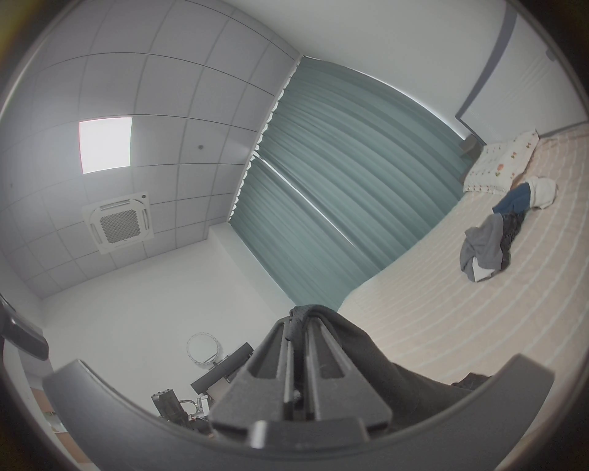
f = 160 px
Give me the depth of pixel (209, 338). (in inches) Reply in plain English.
Measured from the camera, pixel (209, 338) is 79.8 inches away.
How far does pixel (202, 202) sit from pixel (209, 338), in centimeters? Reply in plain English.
The distance separating pixel (209, 338) and pixel (202, 202) is roughly 222.1 centimeters.
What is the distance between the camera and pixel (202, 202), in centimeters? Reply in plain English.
Relative to the camera, pixel (202, 202) sits at a depth of 248.1 centimeters.
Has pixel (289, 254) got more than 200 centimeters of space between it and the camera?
Yes
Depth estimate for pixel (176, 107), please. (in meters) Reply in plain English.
In camera coordinates, pixel (176, 107) has a depth of 1.145 meters.
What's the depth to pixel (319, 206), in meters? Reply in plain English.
The camera is separated from pixel (319, 206) by 2.036 meters.
